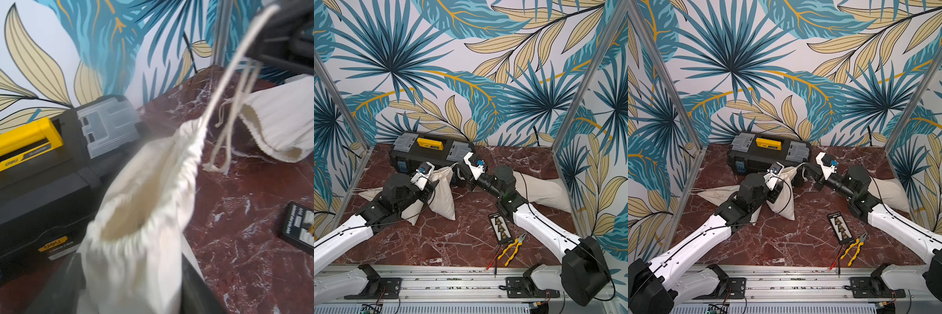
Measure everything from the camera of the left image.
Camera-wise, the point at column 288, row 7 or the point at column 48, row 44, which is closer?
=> The nearer one is the point at column 288, row 7.
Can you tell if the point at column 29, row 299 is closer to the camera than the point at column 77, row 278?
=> no
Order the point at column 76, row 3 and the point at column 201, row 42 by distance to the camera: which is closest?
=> The point at column 76, row 3 is closest.
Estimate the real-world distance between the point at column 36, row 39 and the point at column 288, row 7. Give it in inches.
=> Roughly 18.2in in a straight line.
